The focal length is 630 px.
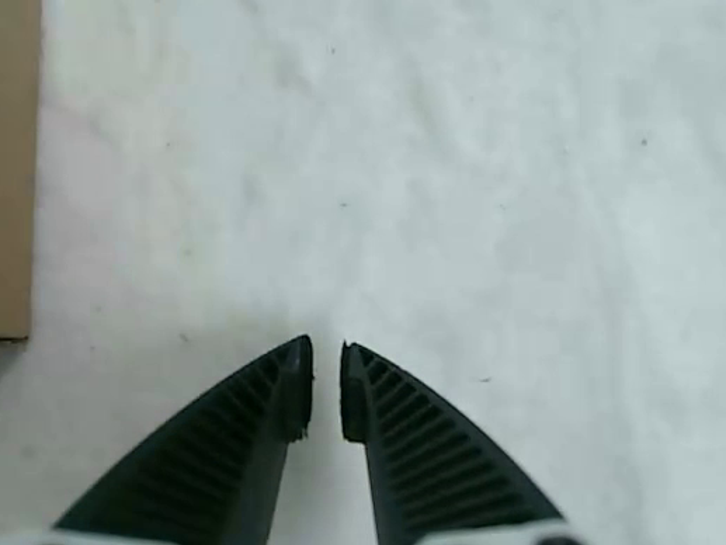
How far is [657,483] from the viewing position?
0.602 ft

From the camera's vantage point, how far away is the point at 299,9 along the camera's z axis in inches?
7.57

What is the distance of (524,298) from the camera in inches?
7.39

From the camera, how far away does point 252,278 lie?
183mm

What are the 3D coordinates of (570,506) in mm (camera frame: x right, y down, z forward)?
(58, 66, 181)

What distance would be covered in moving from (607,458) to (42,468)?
6.19 inches

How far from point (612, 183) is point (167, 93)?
5.37 inches

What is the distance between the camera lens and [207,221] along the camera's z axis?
184 millimetres

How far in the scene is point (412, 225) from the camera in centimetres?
18.8

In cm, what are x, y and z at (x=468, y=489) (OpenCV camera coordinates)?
(1.5, 3.2, 9.3)

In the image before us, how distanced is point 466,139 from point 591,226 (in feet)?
0.15

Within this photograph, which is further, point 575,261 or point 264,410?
point 575,261

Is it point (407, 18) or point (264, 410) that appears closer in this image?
point (264, 410)

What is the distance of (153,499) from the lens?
0.296 feet

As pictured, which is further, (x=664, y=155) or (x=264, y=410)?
(x=664, y=155)

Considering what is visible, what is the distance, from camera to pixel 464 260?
0.617 feet

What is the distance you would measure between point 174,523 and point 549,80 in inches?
6.52

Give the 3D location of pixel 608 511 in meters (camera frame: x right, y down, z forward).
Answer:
(0.069, 0.067, 0.181)

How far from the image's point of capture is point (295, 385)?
0.411 feet

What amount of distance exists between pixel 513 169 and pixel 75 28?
0.14 metres

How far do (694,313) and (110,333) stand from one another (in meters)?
0.17
